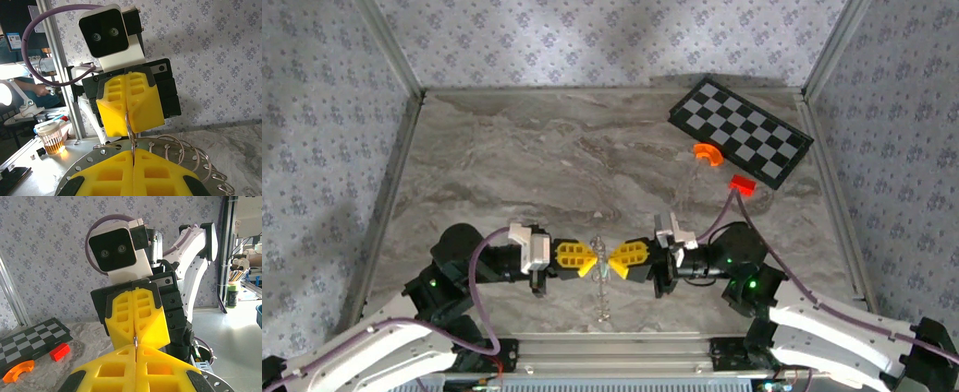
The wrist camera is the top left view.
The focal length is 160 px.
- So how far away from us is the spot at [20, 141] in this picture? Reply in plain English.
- The estimated depth of the spot at [20, 141] from the camera is 203 centimetres.
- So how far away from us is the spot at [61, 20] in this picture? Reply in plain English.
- The estimated depth of the spot at [61, 20] from the camera is 65 centimetres.
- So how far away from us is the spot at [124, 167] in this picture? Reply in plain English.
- The estimated depth of the spot at [124, 167] from the camera is 7 centimetres.
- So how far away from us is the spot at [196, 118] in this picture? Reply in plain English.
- The estimated depth of the spot at [196, 118] from the camera is 74 centimetres.
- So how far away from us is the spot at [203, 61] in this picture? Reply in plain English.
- The estimated depth of the spot at [203, 61] from the camera is 66 centimetres.
